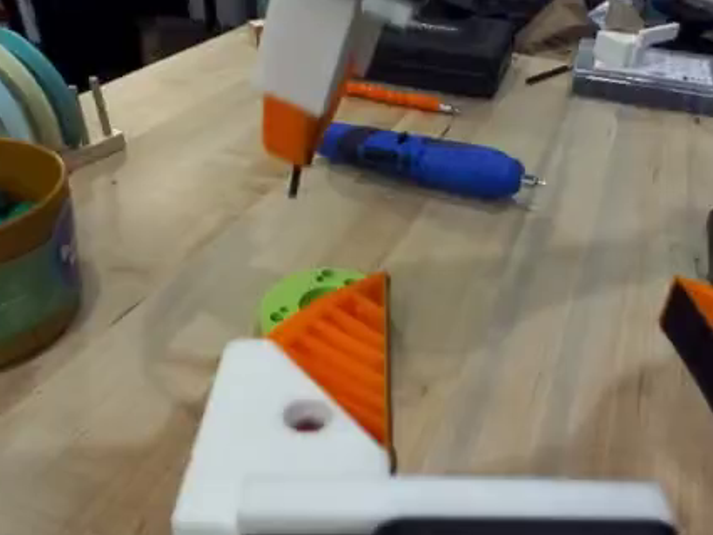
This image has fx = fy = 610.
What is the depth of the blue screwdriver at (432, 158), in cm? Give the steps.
Physical size ~ 4.3 cm
Edge pixels: (427, 186), (437, 140)
Size in pixels = sqrt((437 - 427)**2 + (186 - 140)**2) = 47 px
Distance = focal length * physical size / size in pixels = 610 * 4.3 / 47 = 55.8 cm
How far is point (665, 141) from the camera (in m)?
0.708
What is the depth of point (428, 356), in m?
0.402
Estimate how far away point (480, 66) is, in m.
0.754
